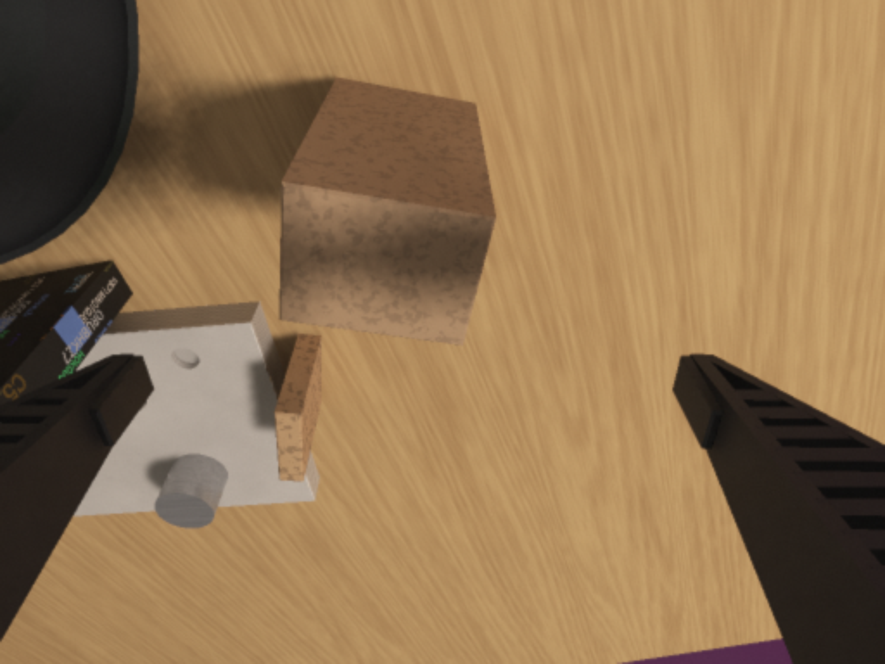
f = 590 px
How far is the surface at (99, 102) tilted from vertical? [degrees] 60
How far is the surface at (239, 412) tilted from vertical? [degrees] 90
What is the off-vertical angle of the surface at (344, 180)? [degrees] 0
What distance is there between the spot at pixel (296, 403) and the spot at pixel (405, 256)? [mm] 122
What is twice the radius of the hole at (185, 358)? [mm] 13
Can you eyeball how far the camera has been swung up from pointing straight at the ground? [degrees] 37
